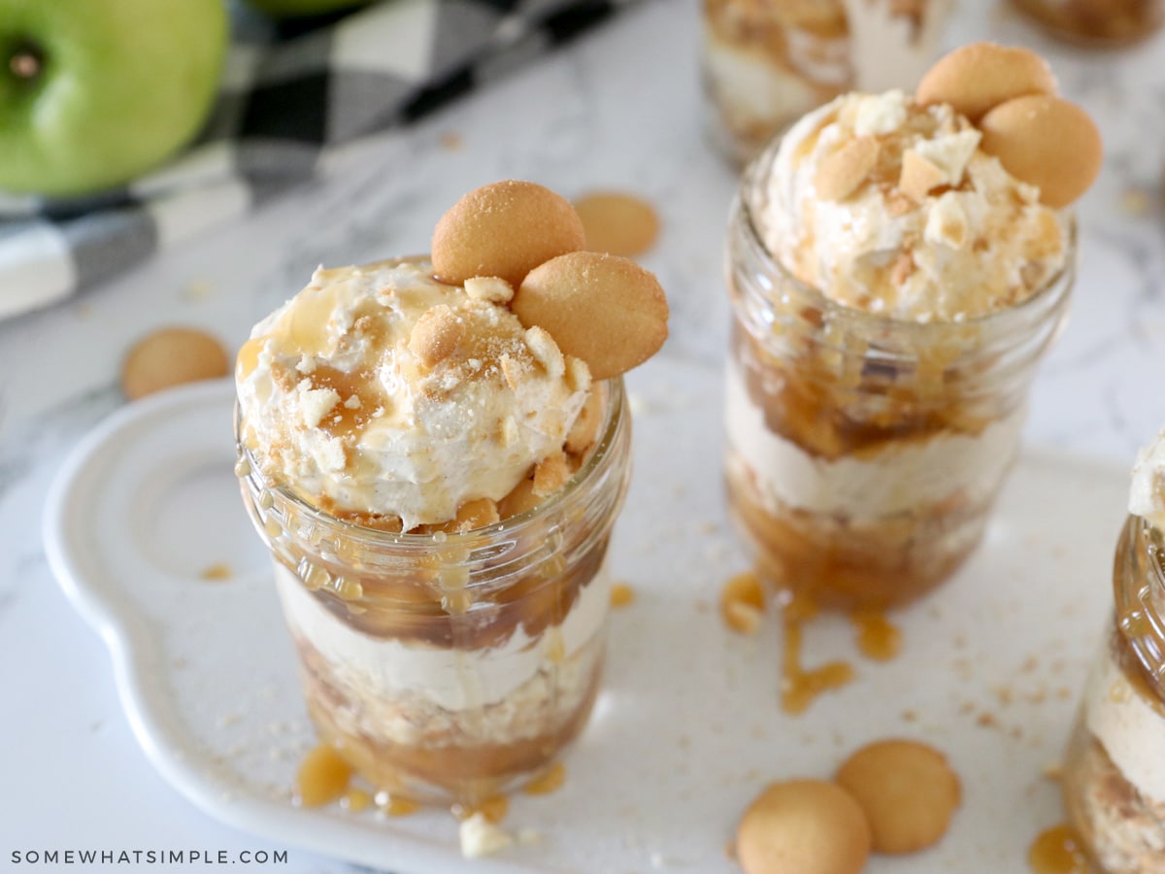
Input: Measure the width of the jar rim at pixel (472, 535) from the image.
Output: Looks like 7.5 cm.
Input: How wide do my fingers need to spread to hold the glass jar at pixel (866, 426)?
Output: Close to 7.7 cm.
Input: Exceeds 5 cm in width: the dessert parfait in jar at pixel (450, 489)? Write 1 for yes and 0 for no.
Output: 1
